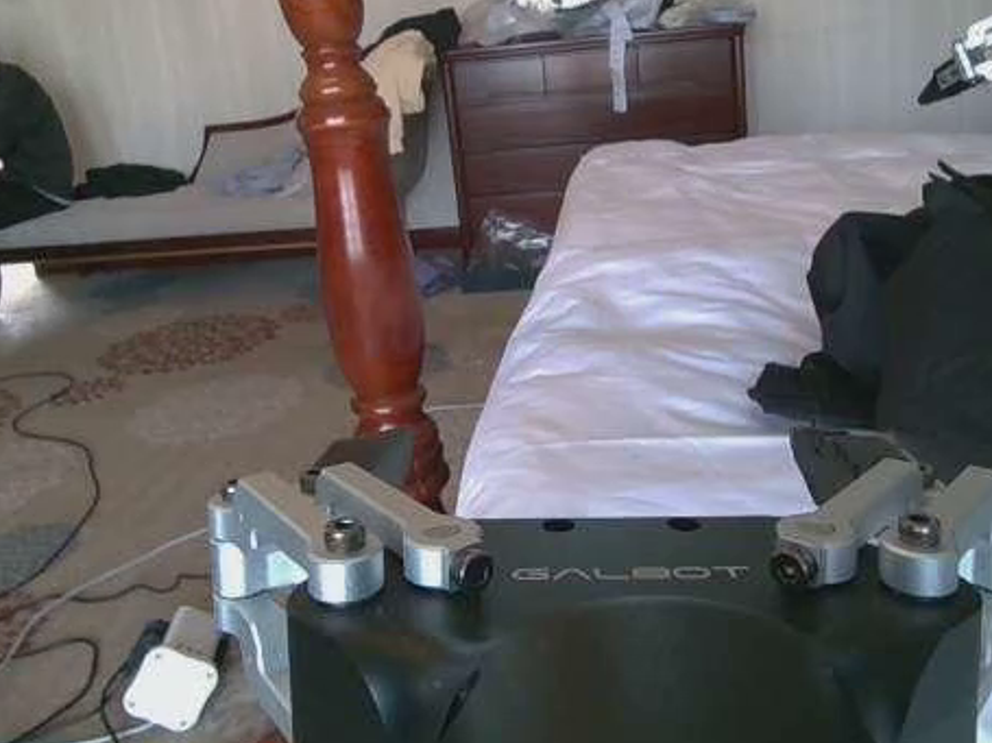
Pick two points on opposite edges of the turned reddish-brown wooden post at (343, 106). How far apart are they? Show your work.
True size: about 7.3 cm
Edges: (301, 114), (378, 100)
Size in the image = sqrt((378 - 301)^2 + (114 - 100)^2) = 78 px
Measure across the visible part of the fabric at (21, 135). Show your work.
True size: about 31.1 cm
Edges: (2, 164), (47, 97)
Size in the image = sqrt((47 - 2)^2 + (164 - 97)^2) = 81 px
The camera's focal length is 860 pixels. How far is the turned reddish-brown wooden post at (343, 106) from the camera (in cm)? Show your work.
Depth = focal length * true size / size in the image = 860 * 7.3 / 78 = 80.5 cm
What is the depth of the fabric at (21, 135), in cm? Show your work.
Depth = focal length * true size / size in the image = 860 * 31.1 / 81 = 330.2 cm
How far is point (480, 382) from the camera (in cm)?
235.1
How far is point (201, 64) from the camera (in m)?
3.908
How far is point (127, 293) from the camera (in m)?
3.638
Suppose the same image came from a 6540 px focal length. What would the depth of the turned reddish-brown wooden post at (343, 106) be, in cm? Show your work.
Depth = focal length * true size / size in the image = 6540 * 7.3 / 78 = 612.1 cm
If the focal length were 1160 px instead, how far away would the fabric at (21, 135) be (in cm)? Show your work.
Depth = focal length * true size / size in the image = 1160 * 31.1 / 81 = 445.4 cm
